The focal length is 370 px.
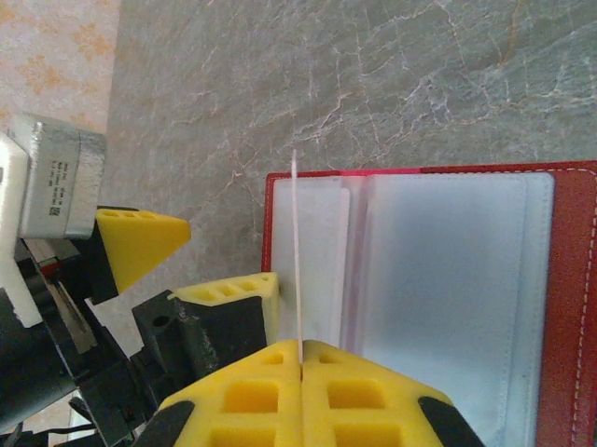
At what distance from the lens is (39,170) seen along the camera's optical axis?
0.422ft

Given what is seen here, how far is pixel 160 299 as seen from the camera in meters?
0.143

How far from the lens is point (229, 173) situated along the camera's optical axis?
26.6 centimetres

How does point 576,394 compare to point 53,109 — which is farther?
point 53,109

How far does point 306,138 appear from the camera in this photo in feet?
0.660

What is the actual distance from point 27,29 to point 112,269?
1.732 feet

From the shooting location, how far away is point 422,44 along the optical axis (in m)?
0.149

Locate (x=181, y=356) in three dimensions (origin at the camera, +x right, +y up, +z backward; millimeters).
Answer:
(-46, -52, -139)

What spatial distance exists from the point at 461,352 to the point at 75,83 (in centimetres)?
67.7

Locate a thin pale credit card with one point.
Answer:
(296, 242)

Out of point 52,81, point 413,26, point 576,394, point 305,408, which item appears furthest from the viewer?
point 52,81

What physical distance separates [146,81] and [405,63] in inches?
14.97

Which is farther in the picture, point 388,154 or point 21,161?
point 388,154

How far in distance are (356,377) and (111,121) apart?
615 mm

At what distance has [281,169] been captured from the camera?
8.53 inches

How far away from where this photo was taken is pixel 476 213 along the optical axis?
127 mm

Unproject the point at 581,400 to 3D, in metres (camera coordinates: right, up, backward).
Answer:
(0.077, -0.050, -0.100)

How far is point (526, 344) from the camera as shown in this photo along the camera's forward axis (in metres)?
0.112
